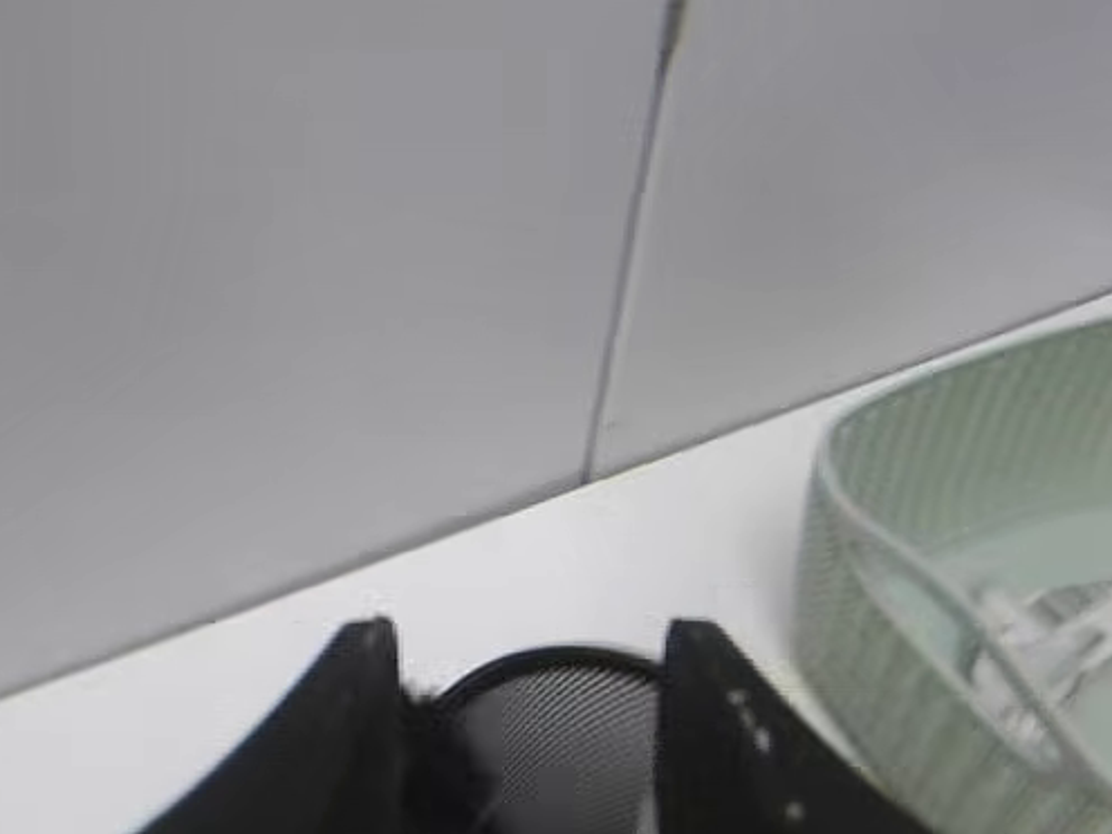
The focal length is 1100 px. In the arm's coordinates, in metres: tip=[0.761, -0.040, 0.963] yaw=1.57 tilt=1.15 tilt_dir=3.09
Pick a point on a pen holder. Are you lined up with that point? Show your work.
Pen holder: at (548, 747)
Going straight down, the gripper lands: below the image
Offset right in the image ≈ 0.018 m
Offset up in the image ≈ 0.055 m
Image right, in the arm's axes = (cos(yaw), sin(yaw)) = (cos(1.57), sin(1.57)) = (0.001, 1.000)
Image up, in the arm's axes = (-sin(yaw), cos(yaw)) = (-1.000, 0.001)
Move = offset right × image right + offset up × image up = 0.018 × (0.001, 1.000) + 0.055 × (-1.000, 0.001) = (-0.055, 0.018) m
Target = tip + move = (0.761, -0.040) + (-0.055, 0.018) = (0.706, -0.022) m
Length of the move = √((-0.055)² + 0.018²) = 0.058 m
Lined up (within 0.02 m)? 0.058 ≥ 0.02, so no
